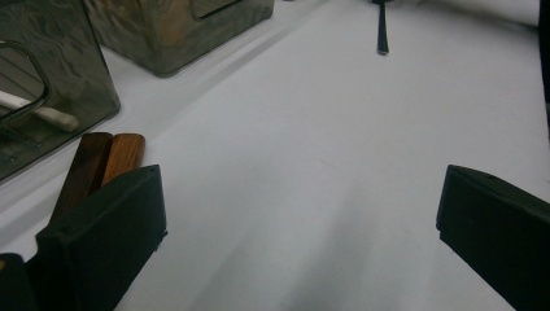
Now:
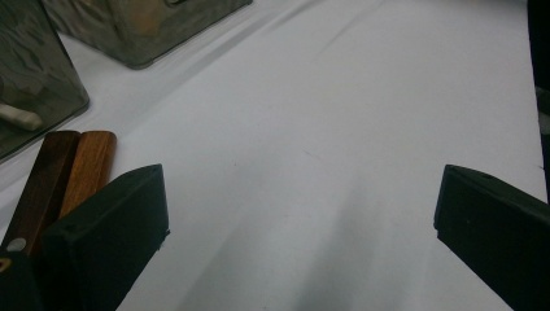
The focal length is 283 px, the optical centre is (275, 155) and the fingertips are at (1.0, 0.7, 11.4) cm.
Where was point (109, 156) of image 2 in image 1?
[139, 157]
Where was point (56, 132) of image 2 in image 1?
[91, 134]
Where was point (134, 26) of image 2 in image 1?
[163, 38]
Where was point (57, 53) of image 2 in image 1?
[97, 63]
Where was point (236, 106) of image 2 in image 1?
[256, 114]
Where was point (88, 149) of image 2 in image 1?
[121, 150]
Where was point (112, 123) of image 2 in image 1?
[141, 127]
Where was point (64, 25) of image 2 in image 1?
[99, 35]
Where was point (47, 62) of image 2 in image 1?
[86, 70]
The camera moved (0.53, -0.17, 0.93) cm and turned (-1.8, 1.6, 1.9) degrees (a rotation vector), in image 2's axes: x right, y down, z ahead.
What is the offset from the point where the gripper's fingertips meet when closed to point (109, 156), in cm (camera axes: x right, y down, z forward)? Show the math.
Match in image 1: (139, 157)
Lens distortion: small
Without the rotation = (139, 157) rotated by (1.8, -1.6, -1.9) degrees = (129, 153)
Disparity in x = 129 - 109 = 20 px
Pixels from centre = 129 - 275 = -146 px
Depth = (focal length * move right - pixels from centre * move ahead) / disparity = (283 * 0.53 - (-146) * 0.93) / 20 = (149.99 - (-135.78)) / 20 = 285.77 / 20 = 14.3 cm
Right of the camera = (x - centre x) * depth / focal length = (109 - 275) * 14.3 / 283 = -8.4 cm
Down from the camera = (y - centre y) * depth / focal length = (156 - 155) * 14.3 / 283 = 0.1 cm
From the fingertips = (right, down, depth) - fingertips = (-8.4, 0.1, 14.3) - (1.0, 0.7, 11.4) = (-9.4, -0.6, 2.9) cm
If I closed now, would that point be between the fingertips? no
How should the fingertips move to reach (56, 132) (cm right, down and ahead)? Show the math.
Match in image 1: (91, 134)
Lens distortion: small
Without the rotation = (91, 134) rotated by (1.8, -1.6, -1.9) degrees = (78, 131)
Disparity in x = 78 - 56 = 22 px
Pixels from centre = 78 - 275 = -197 px
Depth = (focal length * move right - pixels from centre * move ahead) / disparity = (283 * 0.53 - (-197) * 0.93) / 22 = (149.99 - (-183.21)) / 22 = 333.2 / 22 = 15.1 cm
Right of the camera = (x - centre x) * depth / focal length = (56 - 275) * 15.1 / 283 = -11.7 cm
Down from the camera = (y - centre y) * depth / focal length = (132 - 155) * 15.1 / 283 = -1.2 cm
From the fingertips = (right, down, depth) - fingertips = (-11.7, -1.2, 15.1) - (1.0, 0.7, 11.4) = (-12.7, -1.9, 3.7) cm
If I closed now, would that point be between the fingertips? no
